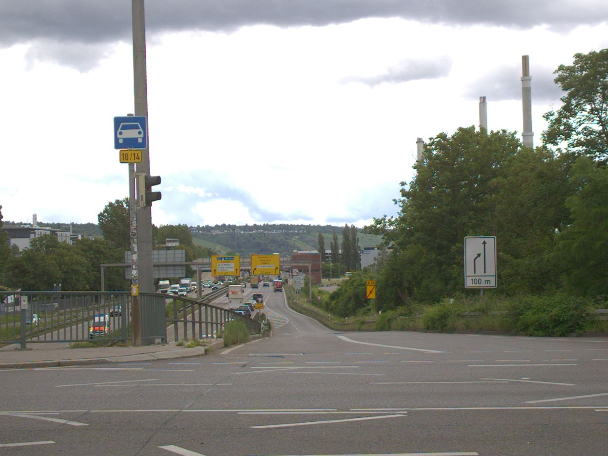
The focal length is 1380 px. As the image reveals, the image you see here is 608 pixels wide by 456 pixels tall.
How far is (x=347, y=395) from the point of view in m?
13.7

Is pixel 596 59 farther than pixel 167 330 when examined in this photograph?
Yes

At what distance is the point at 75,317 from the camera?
24170 mm

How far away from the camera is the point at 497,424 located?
10727 mm

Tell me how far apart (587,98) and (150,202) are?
30644 millimetres

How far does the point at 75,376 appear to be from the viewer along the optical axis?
17799mm

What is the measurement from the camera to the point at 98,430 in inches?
412

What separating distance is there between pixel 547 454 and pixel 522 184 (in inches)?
2330

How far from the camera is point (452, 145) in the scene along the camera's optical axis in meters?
79.2

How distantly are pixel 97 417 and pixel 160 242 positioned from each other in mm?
16173

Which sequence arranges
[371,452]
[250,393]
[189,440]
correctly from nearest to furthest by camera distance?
[371,452], [189,440], [250,393]

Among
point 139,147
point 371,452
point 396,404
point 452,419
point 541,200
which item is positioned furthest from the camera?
point 541,200

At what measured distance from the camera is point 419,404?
12456mm

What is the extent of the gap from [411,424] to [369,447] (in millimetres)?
1511

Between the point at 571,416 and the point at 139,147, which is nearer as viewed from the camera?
the point at 571,416

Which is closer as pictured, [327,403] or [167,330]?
[327,403]

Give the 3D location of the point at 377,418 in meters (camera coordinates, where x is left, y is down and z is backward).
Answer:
(-0.61, 1.56, -11.39)

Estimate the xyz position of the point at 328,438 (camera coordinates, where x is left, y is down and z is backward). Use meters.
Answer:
(-0.18, 1.51, -9.93)

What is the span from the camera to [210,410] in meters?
12.2

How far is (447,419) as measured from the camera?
11188 mm

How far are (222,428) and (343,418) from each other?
119cm

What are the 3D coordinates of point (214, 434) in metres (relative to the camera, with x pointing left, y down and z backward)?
(0.67, 1.53, -10.23)

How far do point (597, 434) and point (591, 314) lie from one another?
3009 cm
